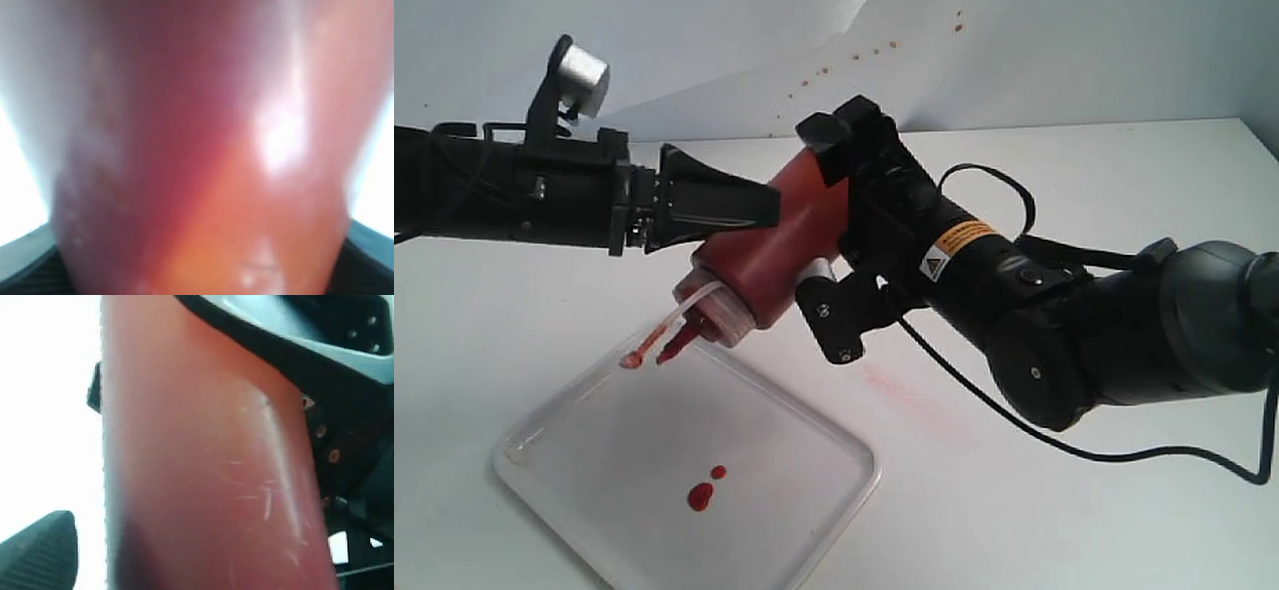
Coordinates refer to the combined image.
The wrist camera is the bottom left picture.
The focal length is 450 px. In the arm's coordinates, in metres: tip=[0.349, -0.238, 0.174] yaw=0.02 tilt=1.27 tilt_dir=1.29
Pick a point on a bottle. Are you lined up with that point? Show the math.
Bottle: at (214, 511)
Spot straight below the gripper: (245, 557)
Error right in the picture ≈ -0.020 m
Error up in the picture ≈ -0.002 m
Picture right, in the arm's axes = (cos(yaw), sin(yaw)) = (cos(0.02), sin(0.02)) = (1.000, 0.020)
Picture up, in the arm's axes = (-sin(yaw), cos(yaw)) = (-0.020, 1.000)
Move = error right * picture right + error up * picture up = -0.020 * (1.000, 0.020) + (-0.002) * (-0.020, 1.000) = (-0.020, -0.002) m
Target = tip + move = (0.349, -0.238) + (-0.020, -0.002) = (0.329, -0.240) m
Length of the move = sqrt((-0.020)^2 + (-0.002)^2) = 0.02010 m
Lined up (within 0.02 m)? 0.02010 >= 0.02, so no
